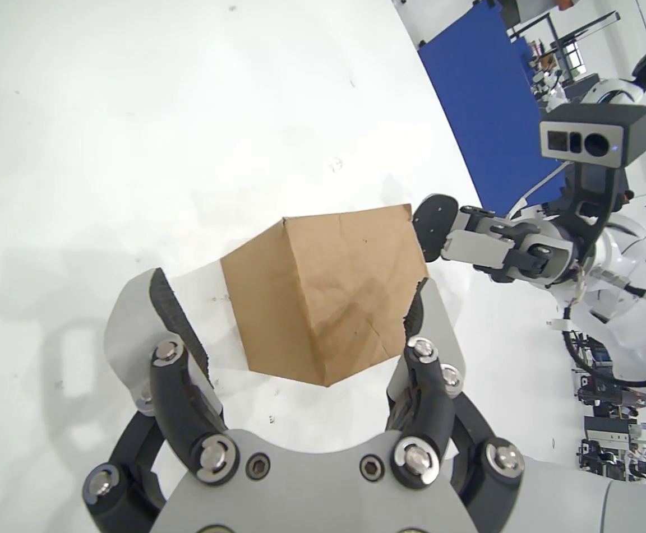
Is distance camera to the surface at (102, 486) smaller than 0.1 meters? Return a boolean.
True
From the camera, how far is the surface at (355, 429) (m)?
~0.229 meters.
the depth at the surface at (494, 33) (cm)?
~73.3 centimeters.
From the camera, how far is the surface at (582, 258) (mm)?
~233 millimeters.
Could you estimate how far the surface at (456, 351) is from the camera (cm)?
~9.0 centimeters.
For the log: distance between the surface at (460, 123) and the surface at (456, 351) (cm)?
~102.7 centimeters.
